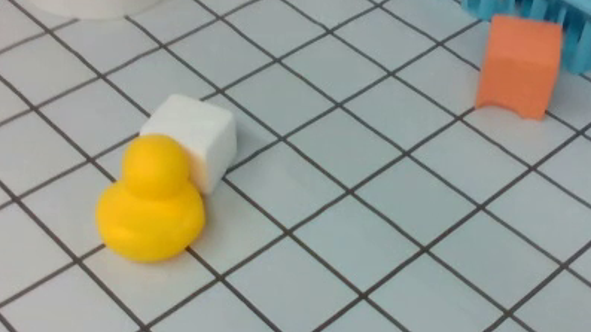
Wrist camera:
Which side border of the image, right or left, has less space between it and the yellow duck? left
If you spun the picture half a turn, which of the yellow duck or the white block at <203, 127> would sit lower in the frame? the white block
Suppose a robot must pull the white block at <203, 127>, not push it, so it ends up further off-centre in the image. Which side of the white block at <203, 127> should the gripper hold, left or right? left
Trimming the image from the top edge downward, which of the white block at <203, 127> or the yellow duck stays visible longer? the yellow duck
If the camera were level and pointing due south, would the yellow duck be toward the west or east? east
